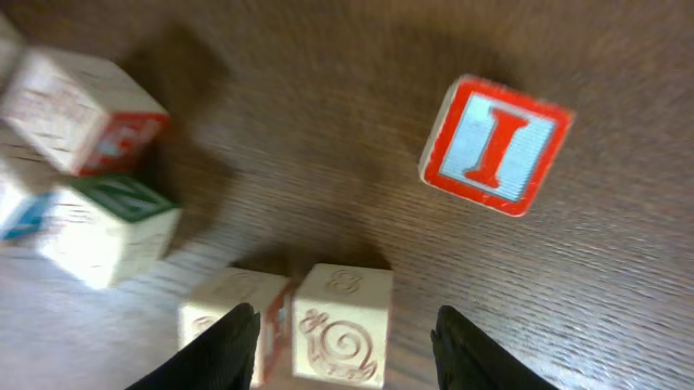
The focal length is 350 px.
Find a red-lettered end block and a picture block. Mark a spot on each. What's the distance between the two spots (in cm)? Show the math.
Red-lettered end block: at (500, 131), depth ≈ 9.0 cm
Picture block: at (341, 315), depth ≈ 10.9 cm
Gap across the image ≈ 6.8 cm
Depth gap = 10.9 − 9.0 = 1.9 cm
Distance = √(gap across the image² + depth gap²) = √(6.8² + 1.9²) = 7.1 cm
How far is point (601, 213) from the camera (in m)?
0.117
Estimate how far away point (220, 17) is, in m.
0.129
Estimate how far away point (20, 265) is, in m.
0.172
